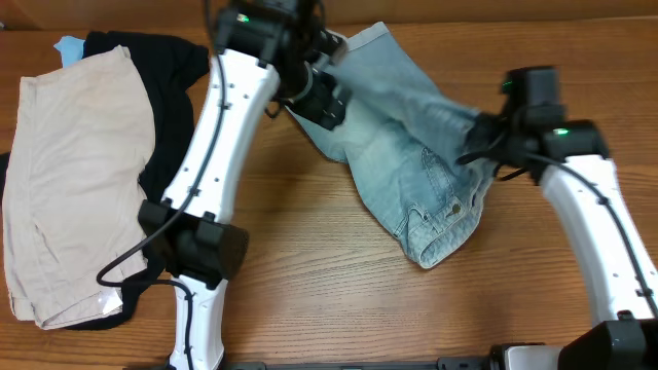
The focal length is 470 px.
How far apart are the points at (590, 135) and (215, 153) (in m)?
0.411
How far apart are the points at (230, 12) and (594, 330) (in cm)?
47.2
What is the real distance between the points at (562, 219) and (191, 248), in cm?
41.1
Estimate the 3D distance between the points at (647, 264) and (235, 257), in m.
0.419
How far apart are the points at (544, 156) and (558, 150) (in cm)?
1.7
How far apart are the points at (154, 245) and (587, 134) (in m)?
0.499
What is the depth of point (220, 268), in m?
0.515
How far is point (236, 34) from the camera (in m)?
0.497
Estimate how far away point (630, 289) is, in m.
0.424
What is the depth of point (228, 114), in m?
0.486
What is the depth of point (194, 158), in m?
0.485
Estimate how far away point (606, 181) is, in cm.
48.9
